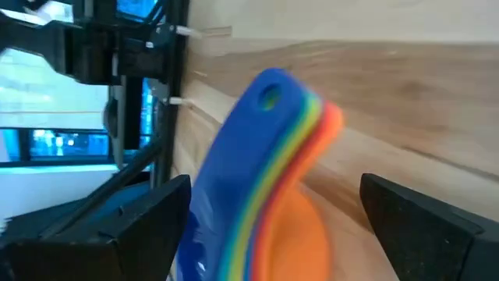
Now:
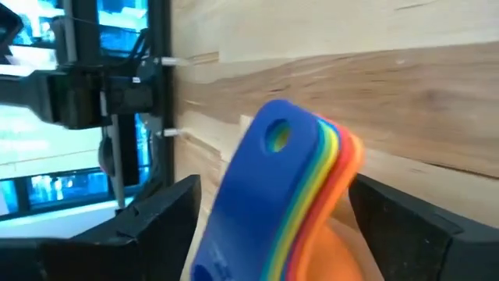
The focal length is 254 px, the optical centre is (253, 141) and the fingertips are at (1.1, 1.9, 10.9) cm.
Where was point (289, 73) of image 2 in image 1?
[293, 54]
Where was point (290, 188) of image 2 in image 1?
[269, 146]
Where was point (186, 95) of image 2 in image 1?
[196, 66]
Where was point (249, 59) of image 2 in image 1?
[258, 37]
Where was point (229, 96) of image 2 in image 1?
[236, 71]
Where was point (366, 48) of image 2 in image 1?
[364, 38]
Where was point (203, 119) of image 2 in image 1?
[208, 91]
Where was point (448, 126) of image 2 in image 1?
[422, 114]
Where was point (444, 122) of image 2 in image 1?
[419, 111]
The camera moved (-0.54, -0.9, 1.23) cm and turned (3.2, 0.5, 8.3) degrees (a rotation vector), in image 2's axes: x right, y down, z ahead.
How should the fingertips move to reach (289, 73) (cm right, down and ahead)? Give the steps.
In image 1: (293, 54)
Lens distortion: small
Without the rotation = (293, 54) rotated by (-3.2, -0.5, -8.3) degrees = (278, 65)
Shift in x = 278 - 289 = -11 px
Pixels from centre = 278 - 253 = 25 px
Depth = (focal length * move right - pixels from centre * move ahead) / shift = (254 * (-0.54) - 25 * 1.23) / (-11) = (-137.16 - 30.75) / (-11) = -167.91 / (-11) = 15.3 cm
Right of the camera = (x - centre x) * depth / focal length = (289 - 253) * 15.3 / 254 = 2.2 cm
Down from the camera = (y - centre y) * depth / focal length = (73 - 141) * 15.3 / 254 = -4.1 cm
From the fingertips = (right, down, depth) - fingertips = (2.2, -4.1, 15.3) - (1.1, 1.9, 10.9) = (1.1, -6.0, 4.4) cm
Would closing now pinch that exact spot? no
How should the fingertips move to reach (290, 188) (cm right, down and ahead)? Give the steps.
In image 1: (269, 146)
Lens distortion: small
Without the rotation = (269, 146) rotated by (-3.2, -0.5, -8.3) degrees = (268, 158)
Shift in y = 158 - 188 = -30 px
Pixels from centre = 158 - 141 = 17 px
Depth = (focal length * move down - pixels from centre * move ahead) / shift = (254 * (-0.9) - 17 * 1.23) / (-30) = (-228.6 - 20.91) / (-30) = -249.51 / (-30) = 8.3 cm
Right of the camera = (x - centre x) * depth / focal length = (290 - 253) * 8.3 / 254 = 1.2 cm
Down from the camera = (y - centre y) * depth / focal length = (188 - 141) * 8.3 / 254 = 1.5 cm
From the fingertips = (right, down, depth) - fingertips = (1.2, 1.5, 8.3) - (1.1, 1.9, 10.9) = (0.1, -0.4, -2.6) cm
Would closing now pinch that exact spot? maybe
